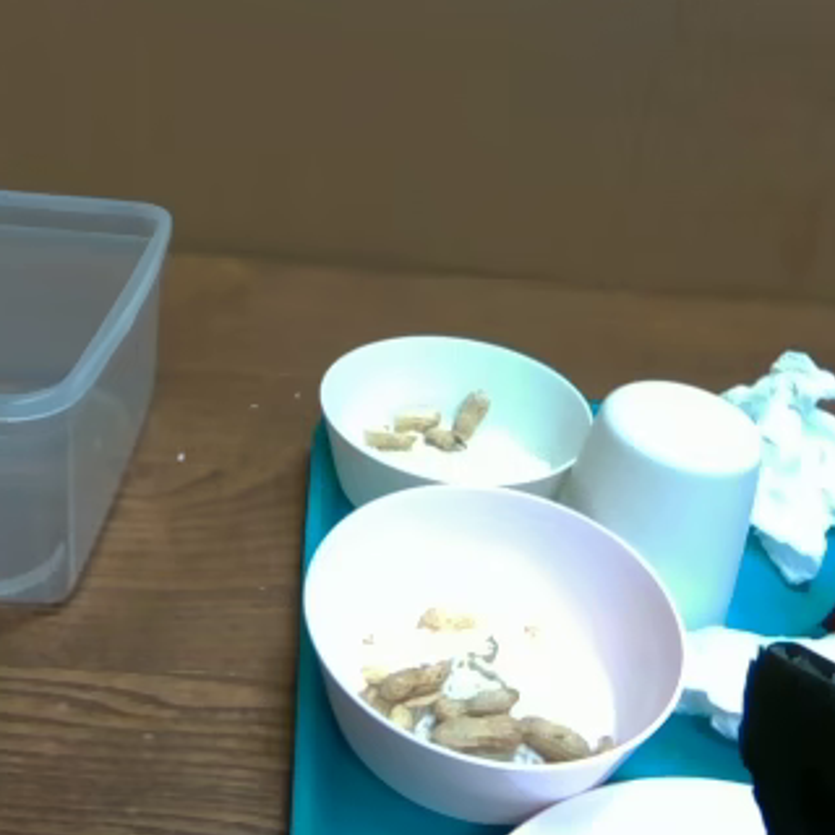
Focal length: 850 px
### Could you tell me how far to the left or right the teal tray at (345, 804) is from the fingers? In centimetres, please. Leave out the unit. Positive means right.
0.1

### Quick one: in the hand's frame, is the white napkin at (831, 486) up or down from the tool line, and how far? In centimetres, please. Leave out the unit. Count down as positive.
14.1

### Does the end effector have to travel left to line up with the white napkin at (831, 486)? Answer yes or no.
No.

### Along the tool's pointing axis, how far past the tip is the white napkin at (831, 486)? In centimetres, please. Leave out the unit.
25.2

